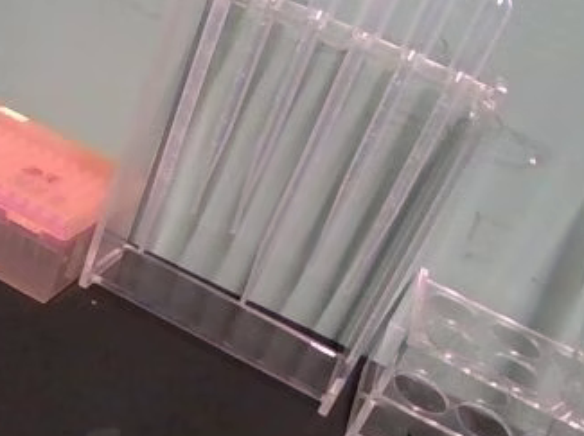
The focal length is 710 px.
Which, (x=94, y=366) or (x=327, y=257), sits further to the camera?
(x=327, y=257)

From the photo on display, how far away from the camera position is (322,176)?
402 mm

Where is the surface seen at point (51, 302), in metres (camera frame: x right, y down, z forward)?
(-0.128, 0.045, 0.365)

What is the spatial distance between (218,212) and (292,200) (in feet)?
0.15

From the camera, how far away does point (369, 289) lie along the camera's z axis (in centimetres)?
42.3

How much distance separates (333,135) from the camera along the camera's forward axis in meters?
0.39

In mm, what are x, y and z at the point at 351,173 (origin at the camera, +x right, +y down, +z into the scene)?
(32, -25, 395)

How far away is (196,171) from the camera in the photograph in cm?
41.9

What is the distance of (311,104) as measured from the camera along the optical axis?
1.281ft

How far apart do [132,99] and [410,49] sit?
164 millimetres

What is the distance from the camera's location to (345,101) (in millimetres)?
384

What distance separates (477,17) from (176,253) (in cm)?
22.0

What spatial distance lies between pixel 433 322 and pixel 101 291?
182 mm

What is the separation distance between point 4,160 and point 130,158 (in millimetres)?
74

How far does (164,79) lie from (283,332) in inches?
6.43

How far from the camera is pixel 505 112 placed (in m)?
0.37

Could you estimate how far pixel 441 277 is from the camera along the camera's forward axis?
16.20 inches

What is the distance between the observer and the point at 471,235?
400mm

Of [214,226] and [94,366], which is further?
[214,226]

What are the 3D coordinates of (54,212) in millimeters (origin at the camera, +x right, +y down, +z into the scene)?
(-119, -3, 345)
